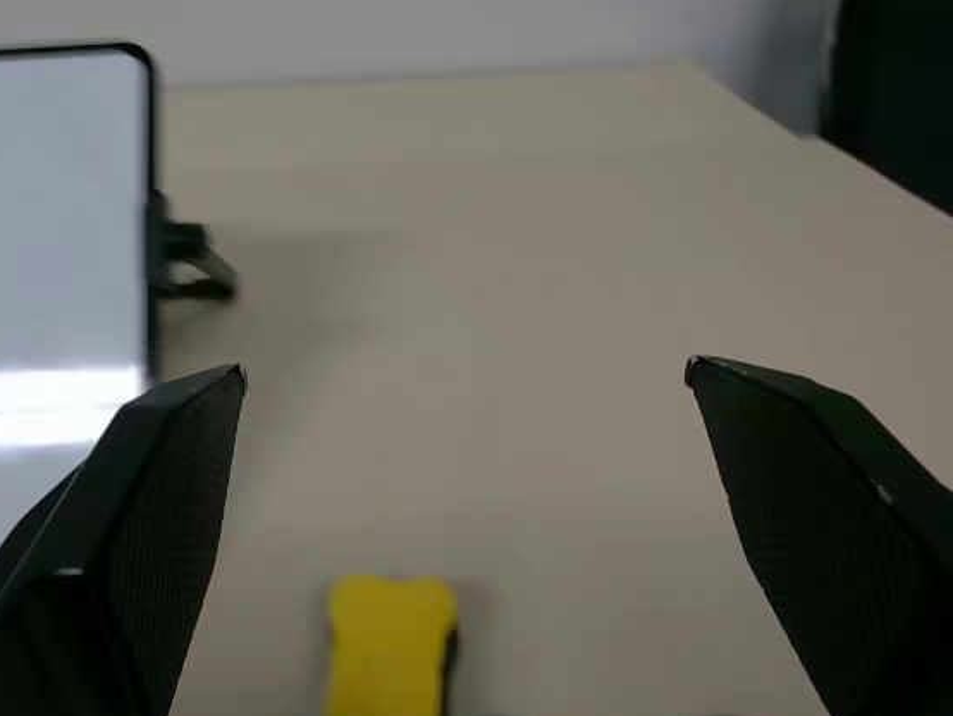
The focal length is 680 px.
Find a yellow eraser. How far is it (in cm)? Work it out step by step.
Pixel: (393, 627)
Endpoints: (333, 656), (448, 659)
Size in the image = √((448 − 333)² + (659 − 656)²) = 115 px
Physical size ≈ 3.1 cm
Depth = focal length × physical size / size in the image = 680 × 3.1 / 115 = 18.3 cm
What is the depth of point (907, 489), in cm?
6.5
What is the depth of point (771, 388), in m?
0.082
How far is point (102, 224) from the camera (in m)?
0.233
